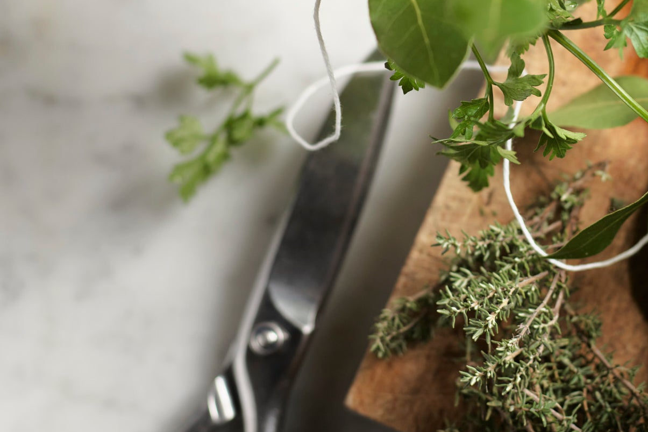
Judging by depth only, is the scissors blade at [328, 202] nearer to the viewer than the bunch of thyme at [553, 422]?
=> no
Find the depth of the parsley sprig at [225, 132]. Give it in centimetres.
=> 44.9
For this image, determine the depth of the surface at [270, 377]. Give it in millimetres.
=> 410
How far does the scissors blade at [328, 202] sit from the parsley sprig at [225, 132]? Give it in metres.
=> 0.062
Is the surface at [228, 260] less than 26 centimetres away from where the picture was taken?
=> no
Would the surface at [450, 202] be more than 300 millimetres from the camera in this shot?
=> yes
